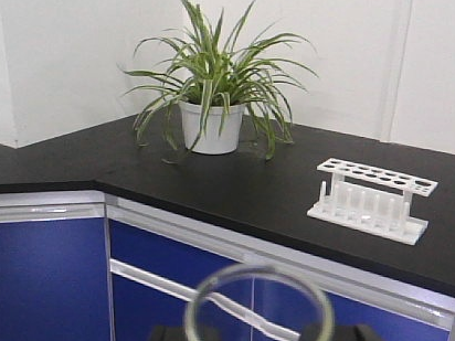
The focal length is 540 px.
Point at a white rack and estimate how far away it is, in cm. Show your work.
Position in the image: (363, 209)
Edges: (363, 230), (379, 168)
Span in the image = √((379 - 363)² + (230 - 168)²) = 64 px
True span ≈ 12.5 cm
Depth = focal length · true span / span in the image = 540 · 12.5 / 64 = 105.5 cm
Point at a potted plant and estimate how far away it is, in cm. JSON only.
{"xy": [219, 80], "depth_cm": 128.1}
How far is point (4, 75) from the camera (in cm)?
128.2
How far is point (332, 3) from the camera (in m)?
1.55
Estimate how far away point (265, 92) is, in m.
1.40
